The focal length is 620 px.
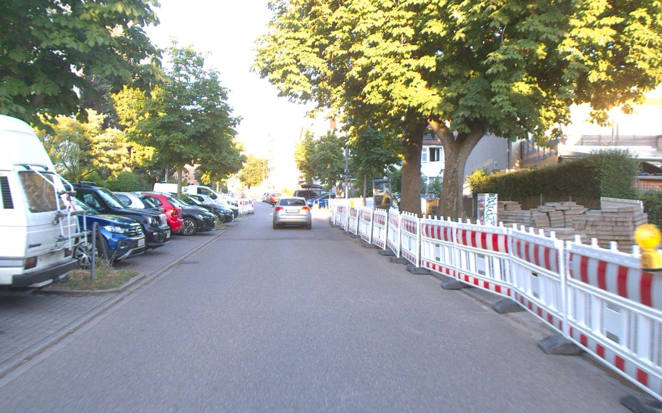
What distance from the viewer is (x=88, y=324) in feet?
24.5

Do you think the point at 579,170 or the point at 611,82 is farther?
the point at 579,170

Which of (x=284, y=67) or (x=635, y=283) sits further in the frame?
(x=284, y=67)

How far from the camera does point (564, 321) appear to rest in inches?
264

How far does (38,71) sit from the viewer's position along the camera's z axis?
10.3 m

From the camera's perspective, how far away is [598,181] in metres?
19.6

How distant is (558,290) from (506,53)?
9.33m

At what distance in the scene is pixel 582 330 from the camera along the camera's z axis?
20.5ft

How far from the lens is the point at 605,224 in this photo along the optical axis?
11544 mm

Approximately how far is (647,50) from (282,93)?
1109 cm

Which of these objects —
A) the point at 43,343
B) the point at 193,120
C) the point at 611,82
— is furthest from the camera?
the point at 193,120

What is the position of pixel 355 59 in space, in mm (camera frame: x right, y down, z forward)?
(862, -5057, 22119)

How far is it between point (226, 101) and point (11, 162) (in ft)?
65.7

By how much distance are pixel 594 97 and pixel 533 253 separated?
56.9 feet

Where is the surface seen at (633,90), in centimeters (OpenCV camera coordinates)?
(1058, -388, 2153)

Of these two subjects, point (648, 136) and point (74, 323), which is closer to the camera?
point (74, 323)

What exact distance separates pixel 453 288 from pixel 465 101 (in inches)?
329

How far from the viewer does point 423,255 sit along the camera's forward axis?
42.1ft

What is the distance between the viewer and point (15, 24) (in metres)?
9.30

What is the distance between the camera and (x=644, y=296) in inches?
195

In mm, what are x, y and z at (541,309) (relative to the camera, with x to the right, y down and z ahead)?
(2559, 1189, 7513)

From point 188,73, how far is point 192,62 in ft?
1.69

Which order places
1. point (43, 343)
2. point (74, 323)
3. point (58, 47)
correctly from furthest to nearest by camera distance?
point (58, 47) > point (74, 323) > point (43, 343)
